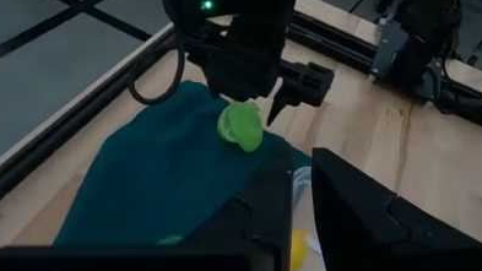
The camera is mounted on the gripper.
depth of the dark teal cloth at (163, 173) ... 46 cm
